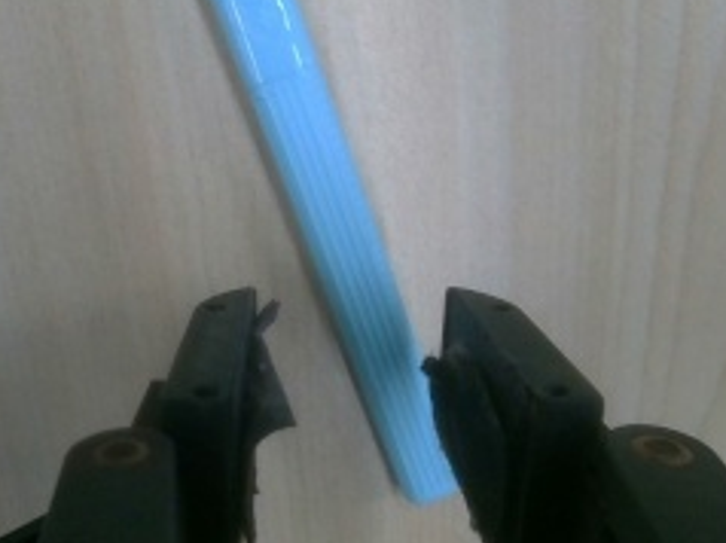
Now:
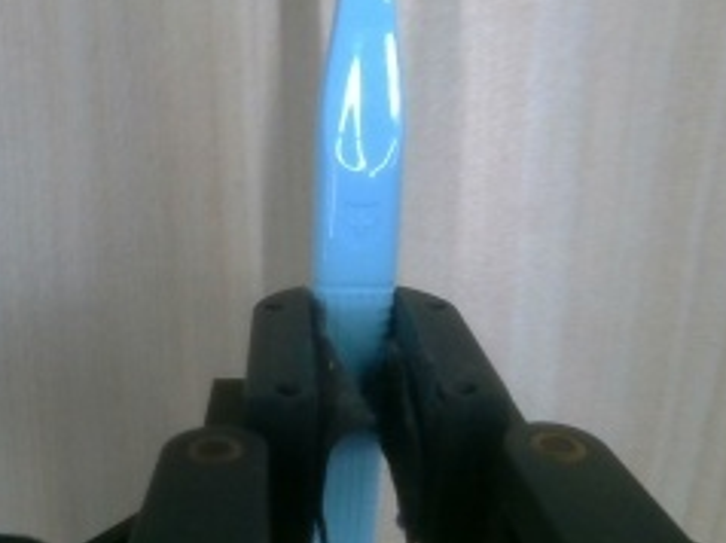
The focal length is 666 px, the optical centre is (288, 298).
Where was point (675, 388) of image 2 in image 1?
[606, 223]
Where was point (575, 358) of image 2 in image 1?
[507, 198]
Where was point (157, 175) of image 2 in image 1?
[35, 12]
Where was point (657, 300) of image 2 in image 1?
[583, 129]
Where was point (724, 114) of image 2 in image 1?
out of view
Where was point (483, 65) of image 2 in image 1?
out of view
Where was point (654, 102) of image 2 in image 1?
out of view
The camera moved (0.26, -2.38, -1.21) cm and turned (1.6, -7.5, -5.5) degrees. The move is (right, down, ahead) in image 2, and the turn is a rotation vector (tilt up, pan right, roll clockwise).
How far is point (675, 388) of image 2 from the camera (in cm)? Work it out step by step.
In image 1: (606, 223)
Lens distortion: small
With the camera's turn undone = (606, 223) rotated by (-1.6, 7.5, 5.5) degrees = (725, 274)
Parallax in y = 274 - 388 = -114 px
Pixels from centre = 274 - 298 = -24 px
Depth = (focal length · move down - pixels from centre · move ahead) / parallax = (666 · (-2.38) - (-24) · (-1.21)) / (-114) = (-1585.08 - 29.04) / (-114) = -1614.12 / (-114) = 14.2 cm
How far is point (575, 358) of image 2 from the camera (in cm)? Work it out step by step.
In image 1: (507, 198)
Lens distortion: small
With the camera's turn undone = (507, 198) rotated by (-1.6, 7.5, 5.5) degrees = (616, 239)
Parallax in y = 239 - 358 = -119 px
Pixels from centre = 239 - 298 = -59 px
Depth = (focal length · move down - pixels from centre · move ahead) / parallax = (666 · (-2.38) - (-59) · (-1.21)) / (-119) = (-1585.08 - 71.39) / (-119) = -1656.47 / (-119) = 13.9 cm
